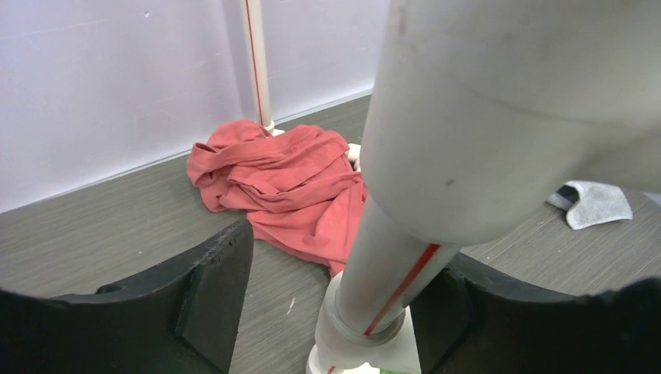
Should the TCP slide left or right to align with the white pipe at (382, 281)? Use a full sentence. Relative to my fingers, the white pipe at (382, 281) is on my right.
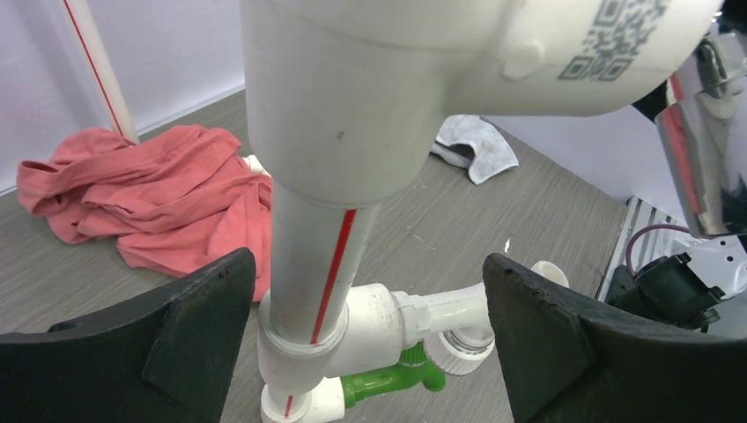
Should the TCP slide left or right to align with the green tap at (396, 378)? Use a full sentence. Relative to my fingers, the green tap at (396, 378) is on my right.
